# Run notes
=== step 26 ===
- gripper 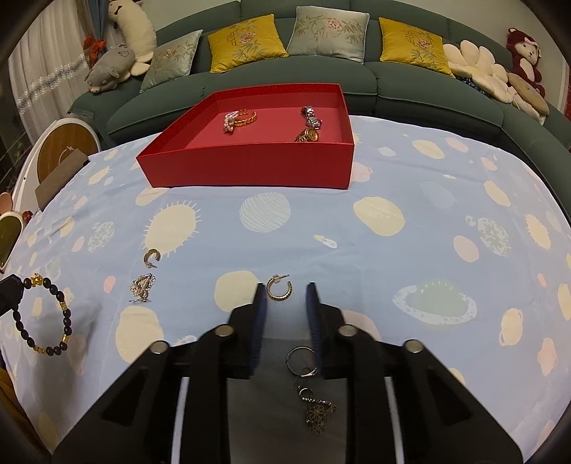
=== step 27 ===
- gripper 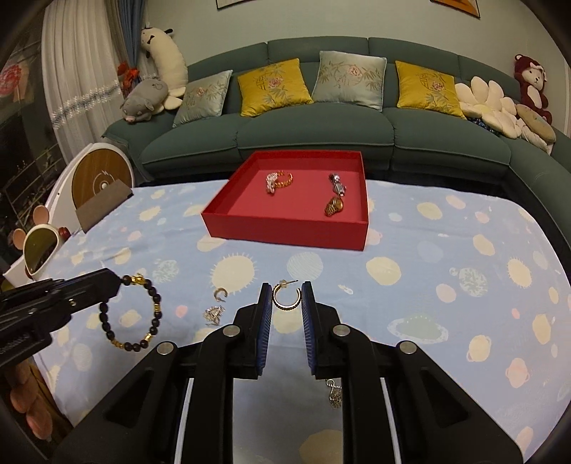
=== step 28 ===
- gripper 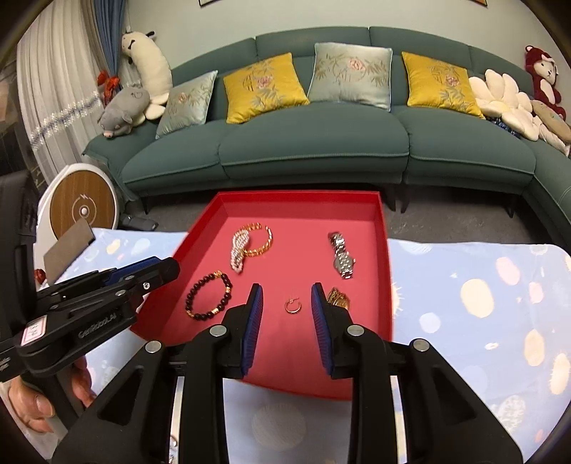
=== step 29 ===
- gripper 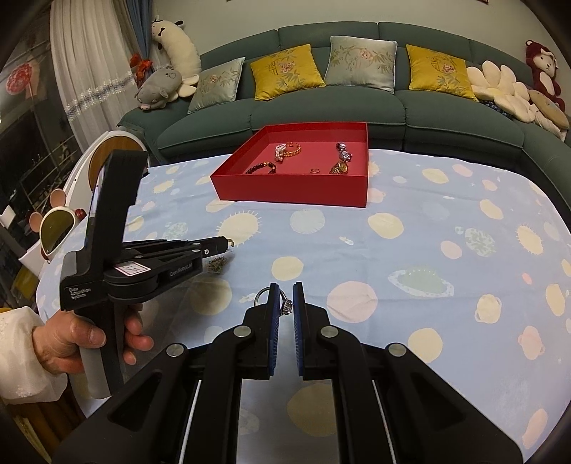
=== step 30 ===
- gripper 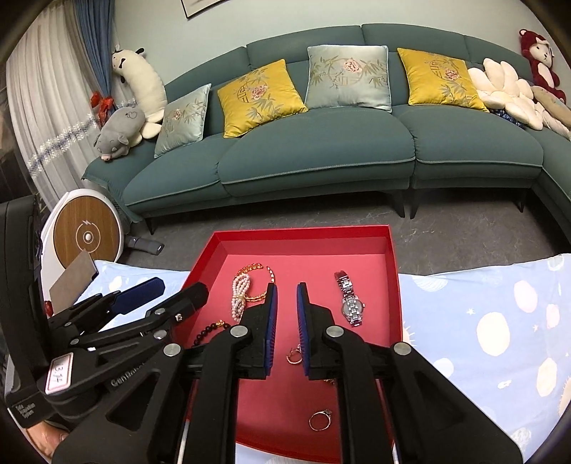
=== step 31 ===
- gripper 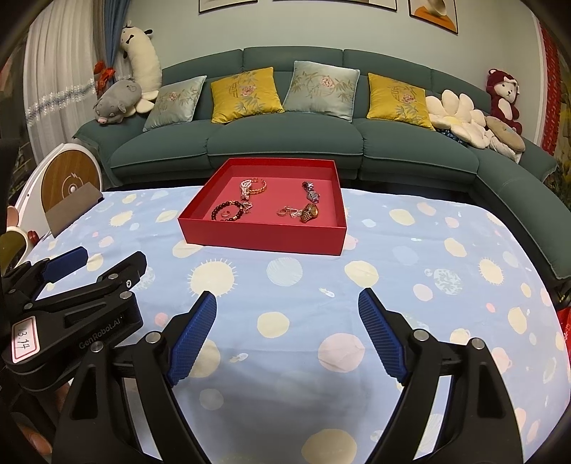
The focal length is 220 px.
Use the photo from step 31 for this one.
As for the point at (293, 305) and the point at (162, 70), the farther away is the point at (162, 70).
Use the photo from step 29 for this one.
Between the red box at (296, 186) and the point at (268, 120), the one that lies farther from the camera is the point at (268, 120).
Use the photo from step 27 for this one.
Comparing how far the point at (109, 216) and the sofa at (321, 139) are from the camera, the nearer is the point at (109, 216).
